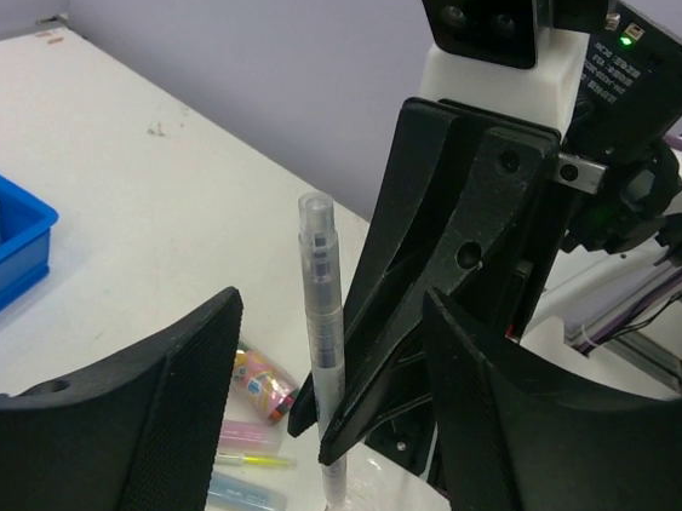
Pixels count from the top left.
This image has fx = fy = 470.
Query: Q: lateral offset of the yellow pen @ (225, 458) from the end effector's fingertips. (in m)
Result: 0.108 metres to the left
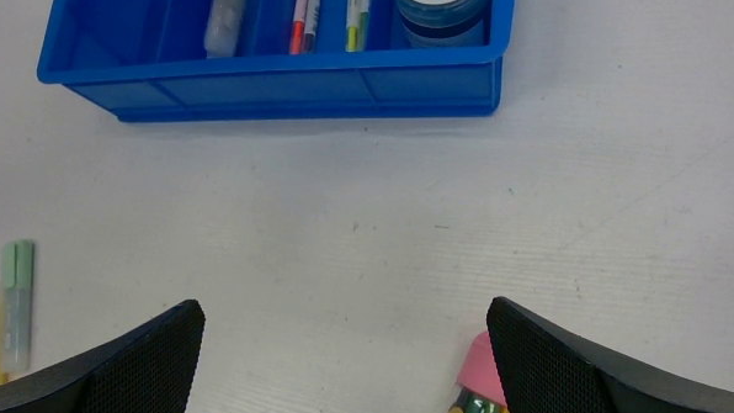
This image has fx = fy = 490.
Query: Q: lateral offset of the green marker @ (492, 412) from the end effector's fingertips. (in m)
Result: 0.081 metres to the right
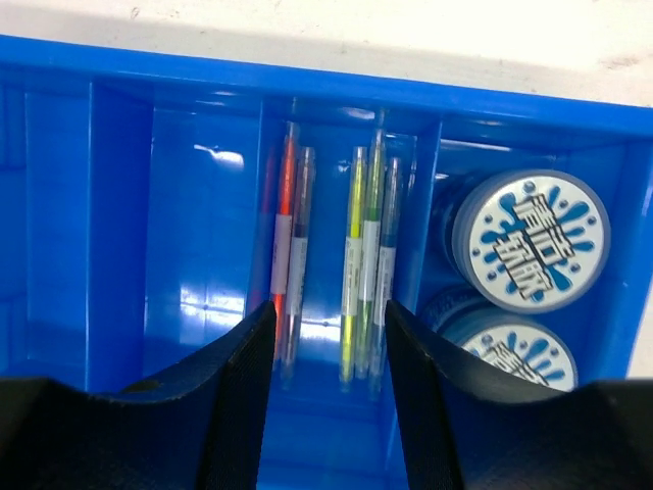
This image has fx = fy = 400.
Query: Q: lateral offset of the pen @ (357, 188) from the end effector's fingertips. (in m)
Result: 0.015 metres to the right
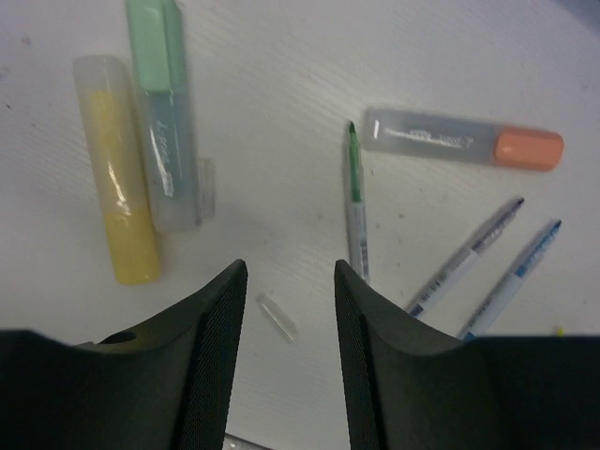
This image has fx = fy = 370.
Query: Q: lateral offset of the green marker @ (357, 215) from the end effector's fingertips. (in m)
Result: 0.039 metres to the right
